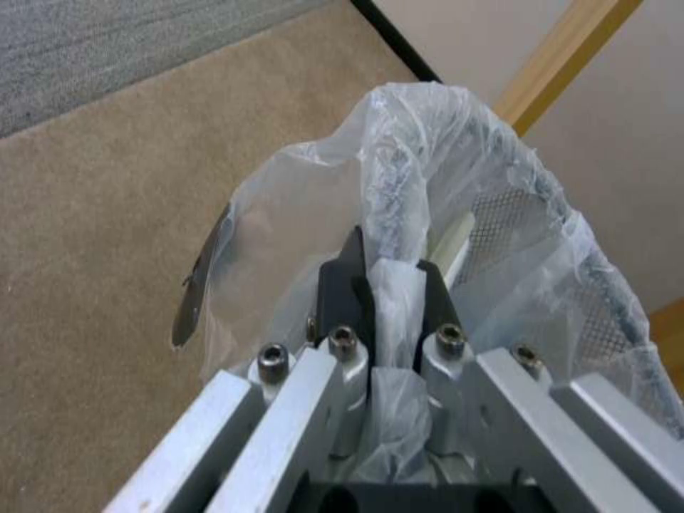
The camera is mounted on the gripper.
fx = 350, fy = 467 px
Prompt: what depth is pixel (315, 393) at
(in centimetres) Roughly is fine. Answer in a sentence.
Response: Pixel (315, 393) lies at roughly 8cm from the camera.

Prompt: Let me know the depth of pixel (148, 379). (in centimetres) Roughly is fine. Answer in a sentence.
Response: Pixel (148, 379) appears at a camera distance of 41cm.

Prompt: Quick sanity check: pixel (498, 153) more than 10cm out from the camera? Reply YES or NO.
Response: YES.

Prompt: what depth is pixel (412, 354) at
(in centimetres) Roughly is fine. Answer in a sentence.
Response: Pixel (412, 354) has a depth from the camera of 10cm.

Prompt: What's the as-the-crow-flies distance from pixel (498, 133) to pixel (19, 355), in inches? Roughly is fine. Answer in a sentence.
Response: Pixel (498, 133) and pixel (19, 355) are 19in apart.

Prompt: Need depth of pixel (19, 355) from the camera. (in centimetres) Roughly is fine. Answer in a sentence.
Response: Pixel (19, 355) sits 36cm from the camera.

